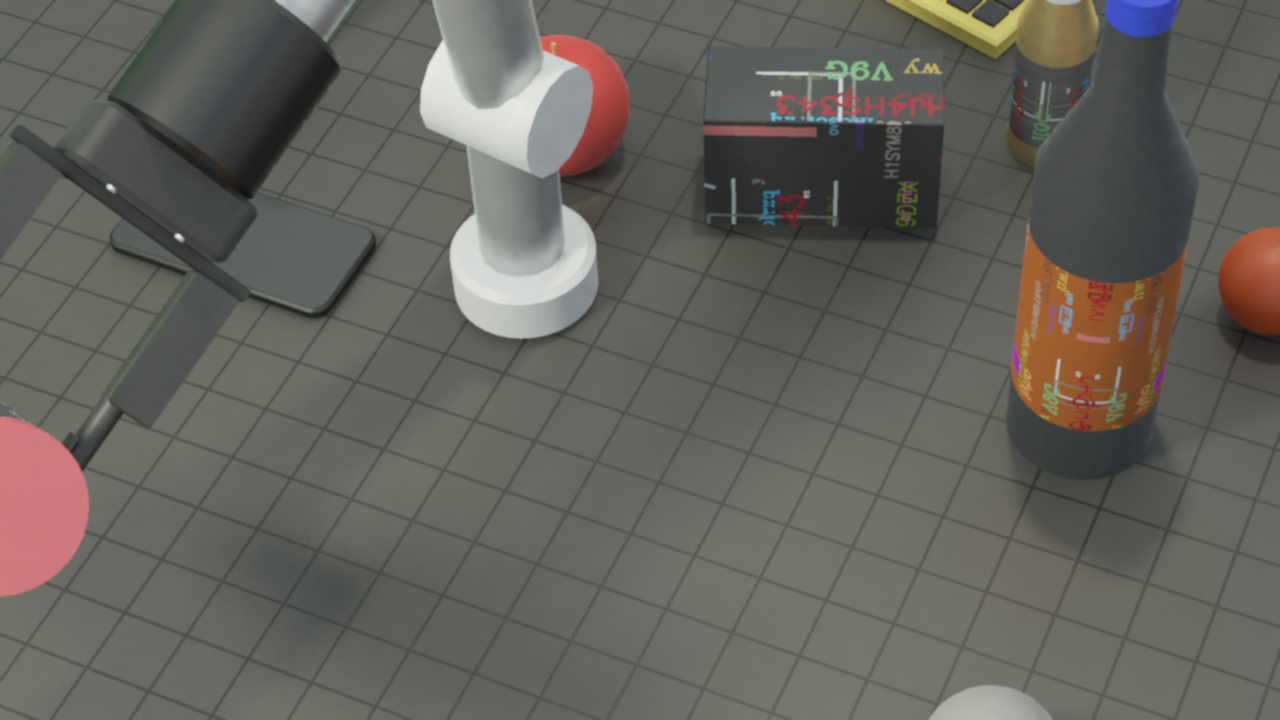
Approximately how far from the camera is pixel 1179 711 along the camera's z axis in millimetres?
1220

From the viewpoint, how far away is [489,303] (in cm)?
136.6

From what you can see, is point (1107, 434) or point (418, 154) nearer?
point (1107, 434)

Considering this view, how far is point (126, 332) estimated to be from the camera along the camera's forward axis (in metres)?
1.401

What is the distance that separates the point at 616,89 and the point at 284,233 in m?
0.202

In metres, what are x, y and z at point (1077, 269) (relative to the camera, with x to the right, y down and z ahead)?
(0.204, -0.042, 1.197)

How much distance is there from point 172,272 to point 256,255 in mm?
49

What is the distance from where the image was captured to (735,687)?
48.72 inches

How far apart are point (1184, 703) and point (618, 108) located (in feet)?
1.499

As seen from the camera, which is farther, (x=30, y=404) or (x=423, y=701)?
(x=30, y=404)

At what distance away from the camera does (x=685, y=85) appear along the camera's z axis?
151.0cm

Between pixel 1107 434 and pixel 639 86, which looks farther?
pixel 639 86

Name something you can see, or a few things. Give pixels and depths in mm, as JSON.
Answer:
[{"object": "bottle", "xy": [1103, 259], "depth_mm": 1186}]

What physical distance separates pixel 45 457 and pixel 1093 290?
0.510 meters

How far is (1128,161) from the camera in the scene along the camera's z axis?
45.45 inches

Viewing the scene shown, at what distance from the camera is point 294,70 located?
102.5 cm

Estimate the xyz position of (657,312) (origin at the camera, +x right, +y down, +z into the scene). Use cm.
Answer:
(1.0, -2.6, 139.6)

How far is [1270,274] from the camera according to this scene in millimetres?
1329
